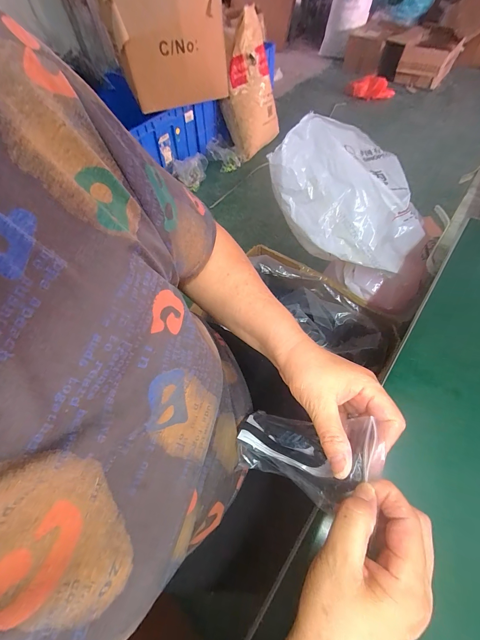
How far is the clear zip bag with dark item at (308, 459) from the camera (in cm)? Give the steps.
Edge pixels: (240, 462), (384, 462)
Actual size ~ 14.7 cm
Size in the image = 384 - 240 = 144 px
Focal length ~ 280 px
Distance from the camera = focal length * actual size / size in the image = 280 * 14.7 / 144 = 28.6 cm
